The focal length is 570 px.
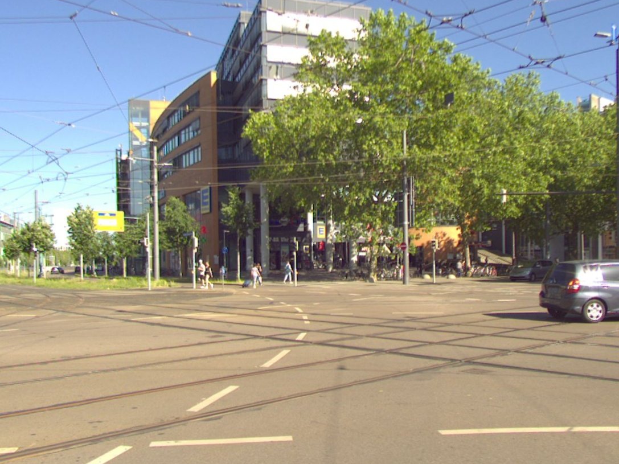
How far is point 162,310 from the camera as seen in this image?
20.0 m

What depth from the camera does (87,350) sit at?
10.1 meters

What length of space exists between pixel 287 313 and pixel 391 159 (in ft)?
74.2

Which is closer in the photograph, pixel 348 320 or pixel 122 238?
pixel 348 320

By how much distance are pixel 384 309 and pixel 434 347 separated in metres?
9.22

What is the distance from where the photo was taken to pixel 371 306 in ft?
71.1

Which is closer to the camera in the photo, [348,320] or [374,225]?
[348,320]

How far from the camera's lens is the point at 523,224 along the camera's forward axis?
6048 cm

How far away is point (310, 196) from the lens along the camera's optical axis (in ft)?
144

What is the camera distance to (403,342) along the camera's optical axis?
11464 millimetres

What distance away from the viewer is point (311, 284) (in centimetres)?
4683

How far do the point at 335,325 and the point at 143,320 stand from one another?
18.8ft

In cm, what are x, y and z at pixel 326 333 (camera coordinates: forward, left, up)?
(1292, -39, -227)

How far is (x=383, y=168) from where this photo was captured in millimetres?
42310

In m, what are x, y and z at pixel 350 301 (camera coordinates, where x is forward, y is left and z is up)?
(23.86, -1.72, -2.86)

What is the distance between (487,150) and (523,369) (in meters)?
43.6

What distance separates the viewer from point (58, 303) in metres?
24.3

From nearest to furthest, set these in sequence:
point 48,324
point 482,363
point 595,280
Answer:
point 482,363
point 595,280
point 48,324

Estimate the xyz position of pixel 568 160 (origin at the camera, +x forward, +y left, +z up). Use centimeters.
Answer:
(5682, -2529, 673)

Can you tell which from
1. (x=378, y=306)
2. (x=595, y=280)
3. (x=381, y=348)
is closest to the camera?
(x=381, y=348)

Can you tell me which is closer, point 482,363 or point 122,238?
point 482,363

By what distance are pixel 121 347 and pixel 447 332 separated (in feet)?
23.4

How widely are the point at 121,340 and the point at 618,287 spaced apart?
12281 mm
